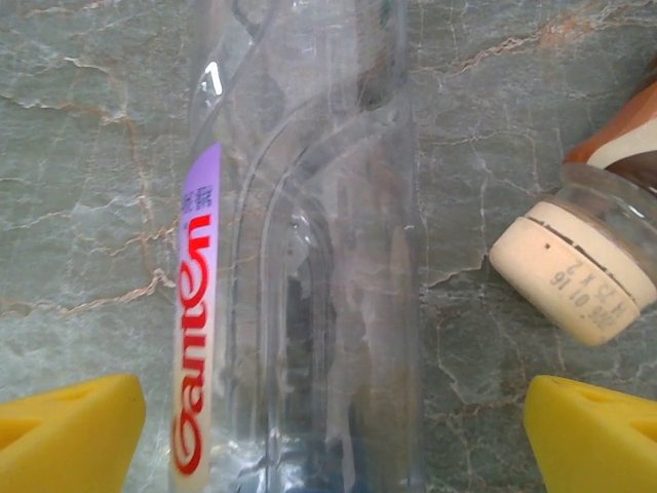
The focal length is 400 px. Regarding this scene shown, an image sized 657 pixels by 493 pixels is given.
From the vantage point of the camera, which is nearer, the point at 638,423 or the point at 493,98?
the point at 638,423

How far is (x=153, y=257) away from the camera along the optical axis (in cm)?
13.8

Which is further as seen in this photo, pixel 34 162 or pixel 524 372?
pixel 34 162

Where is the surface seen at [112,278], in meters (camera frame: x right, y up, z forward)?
(-0.077, -0.013, 0.140)

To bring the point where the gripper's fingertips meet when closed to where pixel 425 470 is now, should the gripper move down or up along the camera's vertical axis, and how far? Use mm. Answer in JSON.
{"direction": "down", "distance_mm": 27}

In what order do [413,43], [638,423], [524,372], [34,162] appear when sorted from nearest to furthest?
1. [638,423]
2. [524,372]
3. [413,43]
4. [34,162]

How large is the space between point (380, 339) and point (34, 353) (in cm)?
12.4

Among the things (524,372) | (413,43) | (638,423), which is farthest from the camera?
(413,43)

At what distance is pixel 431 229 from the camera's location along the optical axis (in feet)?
0.389

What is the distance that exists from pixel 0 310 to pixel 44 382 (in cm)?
3.4

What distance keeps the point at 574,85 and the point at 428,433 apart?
0.355 ft

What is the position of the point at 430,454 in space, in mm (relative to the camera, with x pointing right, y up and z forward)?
(27, -58, 109)

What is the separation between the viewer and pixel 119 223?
5.64 inches

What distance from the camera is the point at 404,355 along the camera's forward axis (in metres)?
0.114

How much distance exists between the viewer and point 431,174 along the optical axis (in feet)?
0.398

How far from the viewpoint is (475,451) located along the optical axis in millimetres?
107

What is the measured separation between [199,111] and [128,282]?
6.5 centimetres

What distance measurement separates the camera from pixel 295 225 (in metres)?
0.128

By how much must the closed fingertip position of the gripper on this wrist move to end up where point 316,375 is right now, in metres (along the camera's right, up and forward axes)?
(-0.005, -0.003, 0.023)

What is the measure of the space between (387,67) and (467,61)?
0.082 ft

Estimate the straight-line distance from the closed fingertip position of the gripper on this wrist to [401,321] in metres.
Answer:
0.032

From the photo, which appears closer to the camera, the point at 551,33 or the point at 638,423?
the point at 638,423

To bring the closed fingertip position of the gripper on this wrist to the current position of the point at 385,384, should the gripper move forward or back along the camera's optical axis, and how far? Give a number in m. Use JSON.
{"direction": "forward", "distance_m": 0.020}

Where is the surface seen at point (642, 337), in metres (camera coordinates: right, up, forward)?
(0.080, -0.024, 0.102)

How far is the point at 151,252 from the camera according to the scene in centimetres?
13.8

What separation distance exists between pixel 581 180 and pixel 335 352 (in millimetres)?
77

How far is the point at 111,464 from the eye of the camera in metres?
0.082
